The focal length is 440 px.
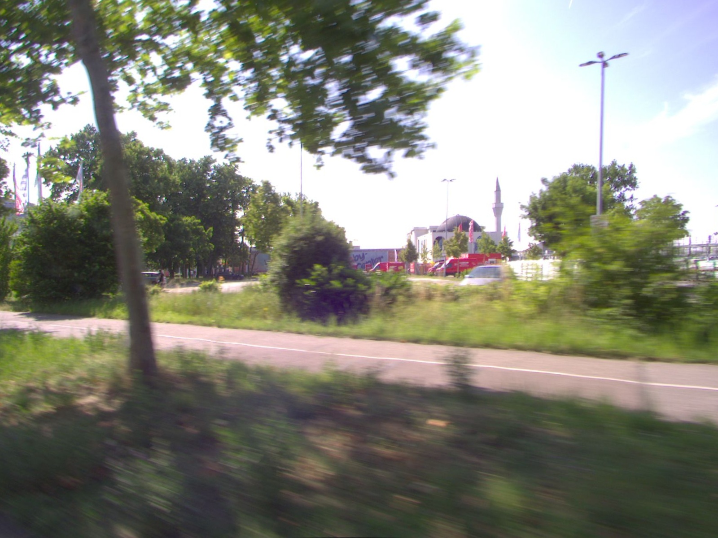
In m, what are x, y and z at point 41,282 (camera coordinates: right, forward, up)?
(-13.44, 18.25, -0.54)

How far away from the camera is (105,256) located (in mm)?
19575

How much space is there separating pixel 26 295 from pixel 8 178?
7747mm

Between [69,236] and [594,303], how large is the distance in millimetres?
19838

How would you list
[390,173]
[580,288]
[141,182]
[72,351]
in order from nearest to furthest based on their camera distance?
[390,173] → [72,351] → [580,288] → [141,182]

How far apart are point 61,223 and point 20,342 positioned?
43.6 feet

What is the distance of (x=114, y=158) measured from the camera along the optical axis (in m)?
4.67

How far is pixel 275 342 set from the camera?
9854mm

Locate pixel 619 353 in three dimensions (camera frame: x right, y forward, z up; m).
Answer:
(4.51, 7.76, -1.42)

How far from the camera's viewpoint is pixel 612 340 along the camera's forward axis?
7.99 meters

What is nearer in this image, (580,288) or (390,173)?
(390,173)

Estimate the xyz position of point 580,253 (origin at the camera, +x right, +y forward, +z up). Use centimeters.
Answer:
(472, 957, 32)

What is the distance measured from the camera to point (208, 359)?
750cm

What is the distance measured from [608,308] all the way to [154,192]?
57926 mm

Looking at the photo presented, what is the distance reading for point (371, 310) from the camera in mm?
11369

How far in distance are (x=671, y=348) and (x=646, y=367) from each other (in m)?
0.91

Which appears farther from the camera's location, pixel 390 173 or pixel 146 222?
pixel 146 222

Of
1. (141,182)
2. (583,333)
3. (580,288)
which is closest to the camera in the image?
(583,333)

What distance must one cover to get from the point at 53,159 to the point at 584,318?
10.3 m

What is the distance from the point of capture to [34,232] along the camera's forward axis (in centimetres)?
1881

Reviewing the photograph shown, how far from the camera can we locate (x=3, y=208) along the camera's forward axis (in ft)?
49.0

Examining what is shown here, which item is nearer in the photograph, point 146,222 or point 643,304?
point 643,304

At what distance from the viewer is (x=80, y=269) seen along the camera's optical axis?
64.1ft
